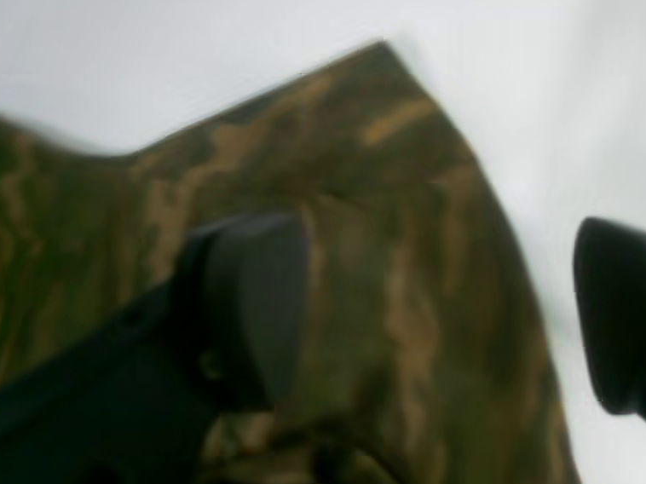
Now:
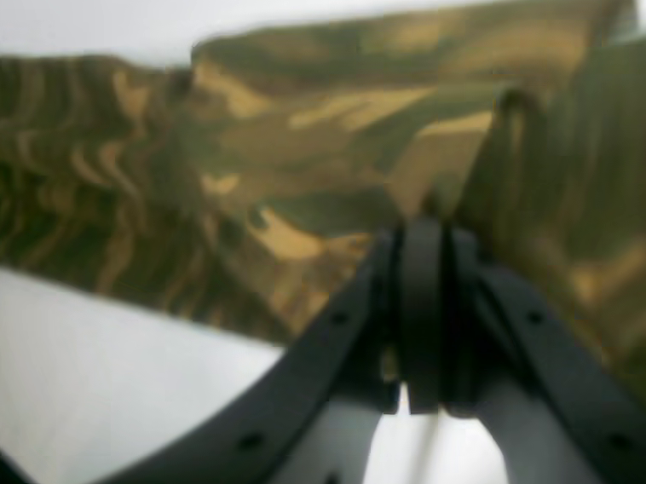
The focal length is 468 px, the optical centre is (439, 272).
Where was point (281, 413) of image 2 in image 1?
on the gripper
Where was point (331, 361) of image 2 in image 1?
on the gripper
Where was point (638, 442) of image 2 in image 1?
on the gripper
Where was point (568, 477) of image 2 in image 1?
on the gripper
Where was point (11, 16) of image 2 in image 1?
out of view
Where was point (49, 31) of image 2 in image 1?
out of view
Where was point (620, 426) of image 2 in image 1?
on the gripper
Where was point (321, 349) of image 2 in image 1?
on the gripper
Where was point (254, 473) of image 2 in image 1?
on the gripper
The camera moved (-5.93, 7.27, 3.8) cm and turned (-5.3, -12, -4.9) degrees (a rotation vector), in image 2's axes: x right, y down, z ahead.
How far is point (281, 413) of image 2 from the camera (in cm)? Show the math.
Match in image 1: it moves with the camera, so can't triangulate
Estimated depth ~ 6.2 cm
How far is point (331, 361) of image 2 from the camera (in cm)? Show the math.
Match in image 1: it moves with the camera, so can't triangulate
Estimated depth ~ 7.4 cm
